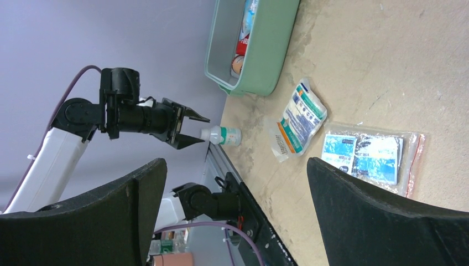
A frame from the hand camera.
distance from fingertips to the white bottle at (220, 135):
0.435 meters
